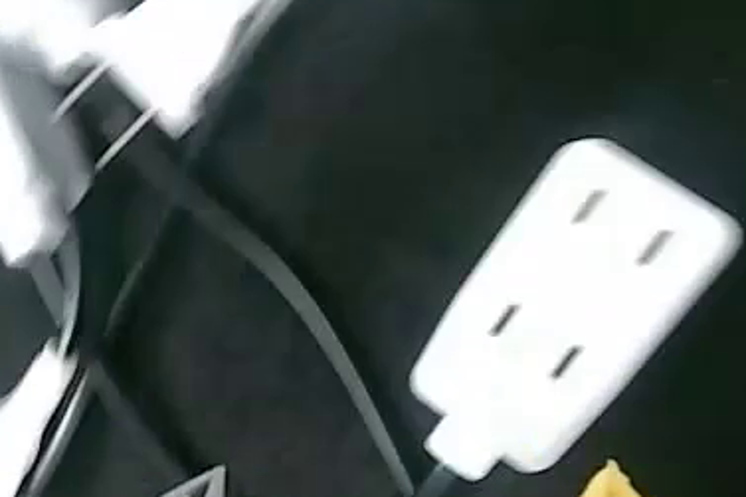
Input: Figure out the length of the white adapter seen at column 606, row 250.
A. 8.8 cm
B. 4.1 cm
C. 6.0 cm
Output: C.
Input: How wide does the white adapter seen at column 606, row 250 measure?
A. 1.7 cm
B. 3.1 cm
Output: B.
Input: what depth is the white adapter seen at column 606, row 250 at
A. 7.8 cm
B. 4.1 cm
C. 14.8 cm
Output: C.
